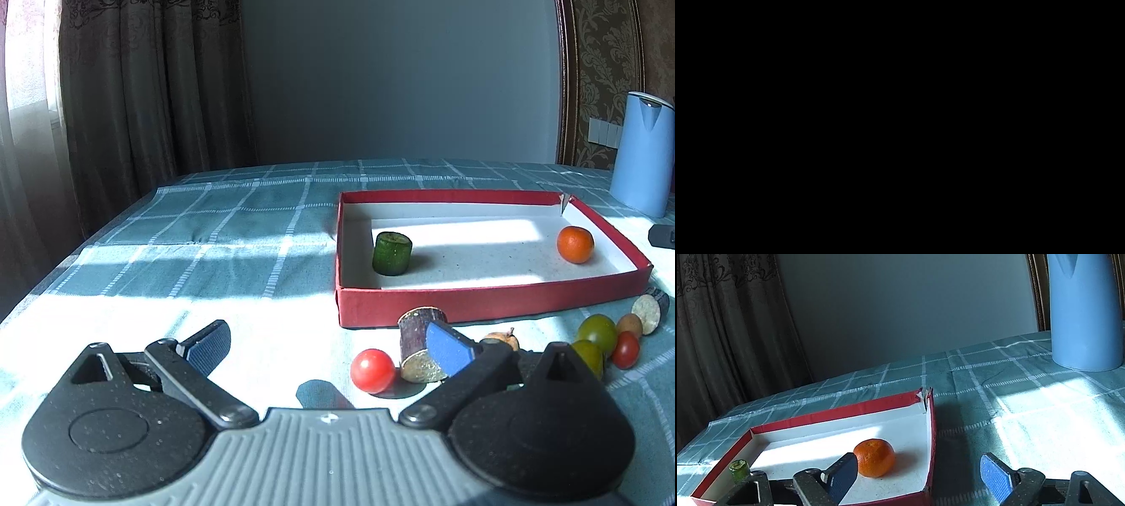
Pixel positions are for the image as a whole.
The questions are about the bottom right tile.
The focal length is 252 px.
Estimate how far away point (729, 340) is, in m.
0.87
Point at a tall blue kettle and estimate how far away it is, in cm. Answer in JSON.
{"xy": [1085, 302], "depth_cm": 31.6}
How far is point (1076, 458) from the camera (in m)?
0.20
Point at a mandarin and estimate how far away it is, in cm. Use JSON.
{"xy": [874, 457], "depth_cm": 24.1}
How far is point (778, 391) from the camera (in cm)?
116.7
